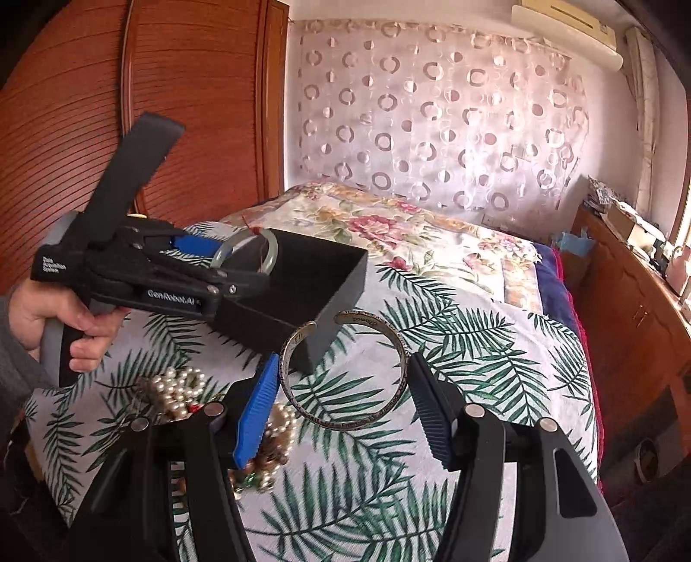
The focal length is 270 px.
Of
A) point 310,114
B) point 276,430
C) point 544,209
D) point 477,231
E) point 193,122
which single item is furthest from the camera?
point 310,114

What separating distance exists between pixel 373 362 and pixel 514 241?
1.233 m

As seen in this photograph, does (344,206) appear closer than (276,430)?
No

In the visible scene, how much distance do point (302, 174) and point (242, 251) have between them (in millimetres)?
2192

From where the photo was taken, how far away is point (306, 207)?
1.190m

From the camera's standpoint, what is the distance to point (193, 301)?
129 millimetres

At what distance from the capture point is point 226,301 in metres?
0.201

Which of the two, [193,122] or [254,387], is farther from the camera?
[193,122]

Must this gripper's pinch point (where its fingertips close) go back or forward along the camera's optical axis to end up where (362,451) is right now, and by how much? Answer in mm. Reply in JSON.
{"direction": "forward", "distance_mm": 37}

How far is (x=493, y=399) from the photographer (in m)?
0.195

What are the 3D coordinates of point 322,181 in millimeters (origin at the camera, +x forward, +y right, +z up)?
(2160, -187, 950)

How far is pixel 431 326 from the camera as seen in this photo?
26.6 centimetres

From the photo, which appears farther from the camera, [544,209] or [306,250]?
[544,209]

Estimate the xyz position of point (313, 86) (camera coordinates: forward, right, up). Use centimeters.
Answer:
(166.7, -24.7, 165.7)

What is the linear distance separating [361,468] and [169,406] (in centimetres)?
14.8

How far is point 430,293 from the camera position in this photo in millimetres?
310

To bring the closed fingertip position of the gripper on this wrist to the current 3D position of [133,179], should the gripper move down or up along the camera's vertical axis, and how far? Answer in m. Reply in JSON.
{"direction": "up", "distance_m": 0.092}

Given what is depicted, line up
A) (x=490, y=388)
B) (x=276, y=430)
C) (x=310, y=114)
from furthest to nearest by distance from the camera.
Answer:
(x=310, y=114) > (x=490, y=388) > (x=276, y=430)

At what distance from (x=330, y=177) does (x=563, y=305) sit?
6.399 feet

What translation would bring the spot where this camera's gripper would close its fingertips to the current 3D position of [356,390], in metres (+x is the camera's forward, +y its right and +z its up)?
(0.078, 0.009, -0.044)

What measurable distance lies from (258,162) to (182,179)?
479 mm

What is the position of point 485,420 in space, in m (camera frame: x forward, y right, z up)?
(0.067, 0.044, -0.040)

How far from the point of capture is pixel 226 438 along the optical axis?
65mm

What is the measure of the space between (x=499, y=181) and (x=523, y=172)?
20.6 cm

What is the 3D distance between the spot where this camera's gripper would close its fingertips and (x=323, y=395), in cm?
8.9

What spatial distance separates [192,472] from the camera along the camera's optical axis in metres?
0.047

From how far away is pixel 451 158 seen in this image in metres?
1.639
